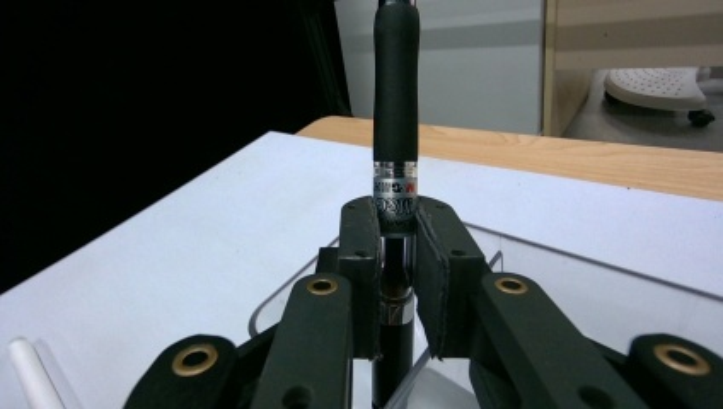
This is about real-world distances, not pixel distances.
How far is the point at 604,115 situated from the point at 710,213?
5.217ft

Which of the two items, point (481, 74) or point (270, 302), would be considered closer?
point (270, 302)

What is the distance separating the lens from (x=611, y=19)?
1.053m

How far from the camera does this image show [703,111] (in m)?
1.304

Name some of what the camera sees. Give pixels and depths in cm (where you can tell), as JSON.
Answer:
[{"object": "clear plastic box", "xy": [282, 302]}, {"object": "pen", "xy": [396, 94], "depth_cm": 9.9}]

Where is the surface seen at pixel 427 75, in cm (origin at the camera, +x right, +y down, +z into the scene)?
(25.9, -50.2, 144.7)

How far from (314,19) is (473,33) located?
547mm

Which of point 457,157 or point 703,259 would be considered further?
point 457,157

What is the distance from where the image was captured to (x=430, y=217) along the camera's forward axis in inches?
3.73

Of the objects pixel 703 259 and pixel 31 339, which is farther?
pixel 31 339

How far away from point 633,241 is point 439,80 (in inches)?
52.16

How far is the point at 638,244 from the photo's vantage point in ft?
0.692

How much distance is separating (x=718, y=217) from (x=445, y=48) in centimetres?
127.3

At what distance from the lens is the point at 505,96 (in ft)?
4.378

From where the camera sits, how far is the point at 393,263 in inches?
3.94

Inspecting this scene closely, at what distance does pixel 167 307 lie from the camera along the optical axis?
0.264 meters

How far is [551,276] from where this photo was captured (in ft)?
0.675

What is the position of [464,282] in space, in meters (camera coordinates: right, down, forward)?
(0.021, 0.016, 0.076)
